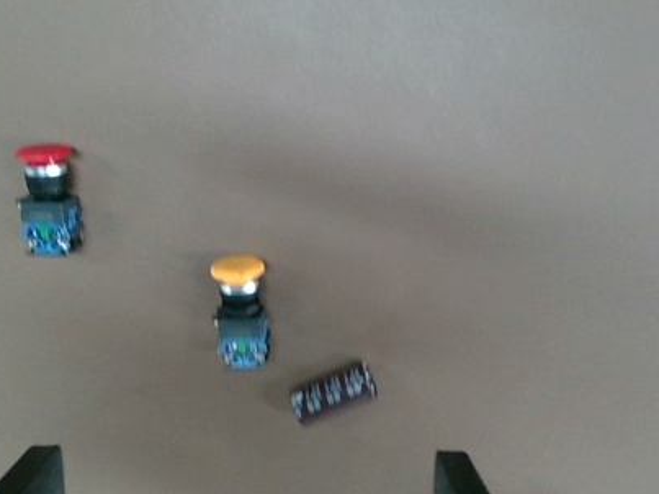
Prompt: What's the left-right, up-down, front-back correction to get the jaws on the red button seen at (48,198)? Roughly is fine. Spell it out.
Response: left one hundred sixty-five millimetres, up fifty-three millimetres, forward two hundred ninety-nine millimetres

Prompt: Along the gripper's pointing direction, would the yellow button seen at (242,309) lie beyond a 600 millimetres advance?
Response: no

Prompt: How far should you strafe to line up with the yellow button seen at (242,309)? Roughly is fine. Spell it out.
Response: left twenty-six millimetres

